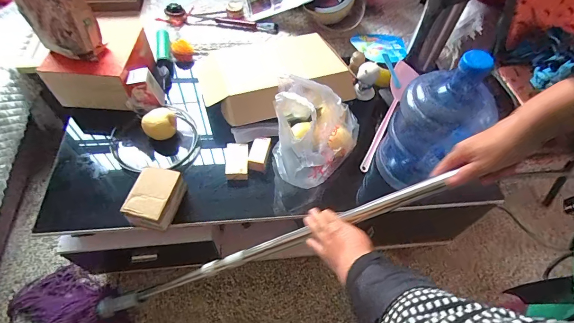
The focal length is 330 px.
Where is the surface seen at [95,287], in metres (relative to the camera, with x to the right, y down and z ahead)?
(-0.630, 0.416, 1.082)

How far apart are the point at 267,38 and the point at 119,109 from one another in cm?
57.1

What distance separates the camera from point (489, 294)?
3.795 feet

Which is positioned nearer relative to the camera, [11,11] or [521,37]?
[521,37]

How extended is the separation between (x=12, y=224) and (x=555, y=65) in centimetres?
189.7

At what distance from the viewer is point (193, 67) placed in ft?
3.819

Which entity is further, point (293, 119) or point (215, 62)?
point (215, 62)

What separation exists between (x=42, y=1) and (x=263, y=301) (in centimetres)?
105.0

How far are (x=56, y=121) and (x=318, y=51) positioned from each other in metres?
1.122

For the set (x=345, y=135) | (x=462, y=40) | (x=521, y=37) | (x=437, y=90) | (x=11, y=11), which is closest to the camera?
(x=437, y=90)

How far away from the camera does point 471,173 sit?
43.4 cm

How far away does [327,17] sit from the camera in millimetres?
1190

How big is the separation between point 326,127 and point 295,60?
1.371ft

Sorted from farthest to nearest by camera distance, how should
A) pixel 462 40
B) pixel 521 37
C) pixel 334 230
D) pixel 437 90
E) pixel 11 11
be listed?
1. pixel 11 11
2. pixel 462 40
3. pixel 521 37
4. pixel 437 90
5. pixel 334 230

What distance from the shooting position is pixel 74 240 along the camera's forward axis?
2.824 feet

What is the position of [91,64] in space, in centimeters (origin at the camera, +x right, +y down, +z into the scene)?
(-55.1, -27.4, 92.6)

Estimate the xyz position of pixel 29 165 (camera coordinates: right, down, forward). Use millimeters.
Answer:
(-984, 14, 1252)

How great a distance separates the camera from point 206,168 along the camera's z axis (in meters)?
0.896

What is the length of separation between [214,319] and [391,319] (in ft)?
2.929

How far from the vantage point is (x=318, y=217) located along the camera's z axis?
575 millimetres

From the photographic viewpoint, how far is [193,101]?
3.793ft

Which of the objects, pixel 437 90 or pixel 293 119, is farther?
pixel 293 119

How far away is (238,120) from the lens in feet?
2.907
